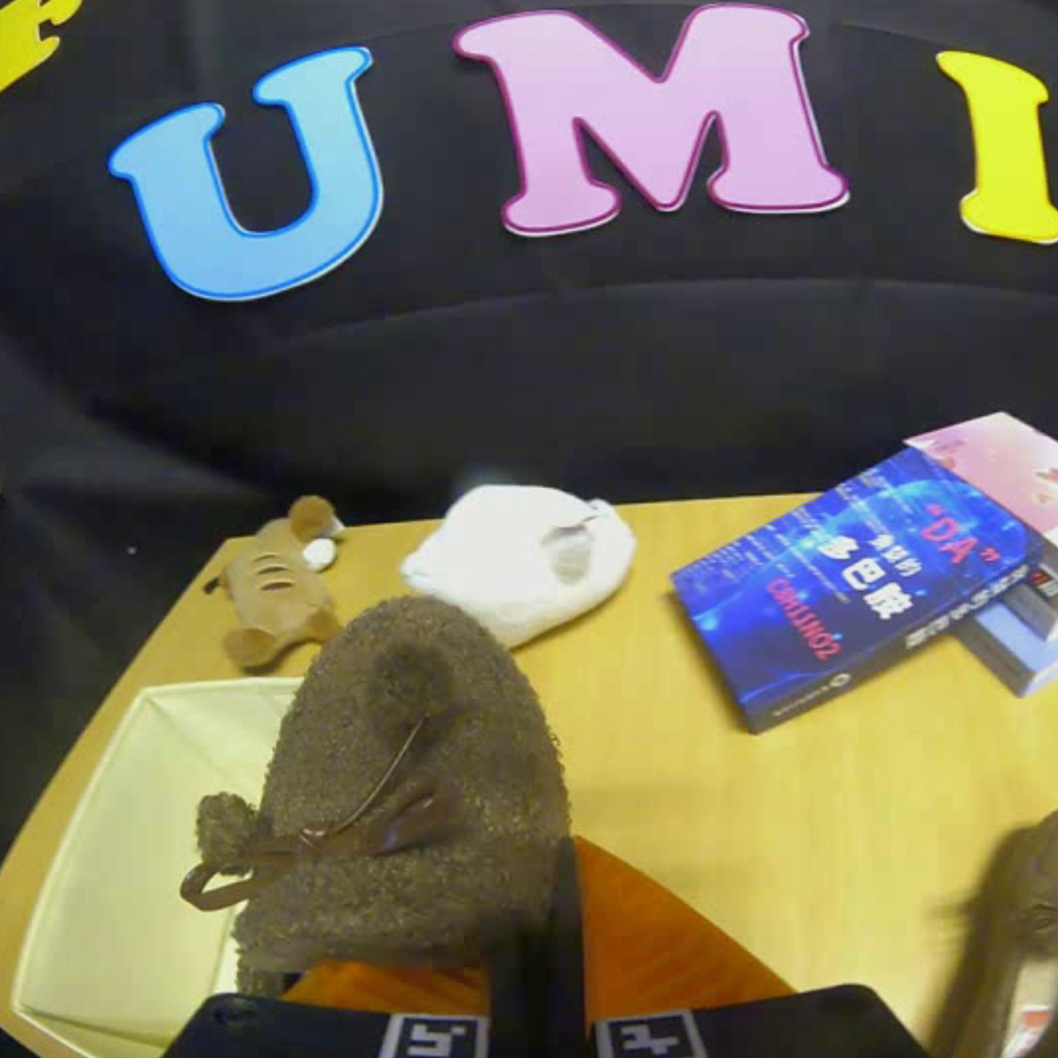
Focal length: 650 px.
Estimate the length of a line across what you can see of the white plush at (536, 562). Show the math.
Actual size ~ 15.4 cm
Edges: (449, 511), (602, 601)
Apparent size = sqrt((602 - 449)**2 + (601 - 511)**2) = 178 px
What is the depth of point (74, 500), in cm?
84.8
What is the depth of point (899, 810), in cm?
35.7
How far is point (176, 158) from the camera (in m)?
0.50
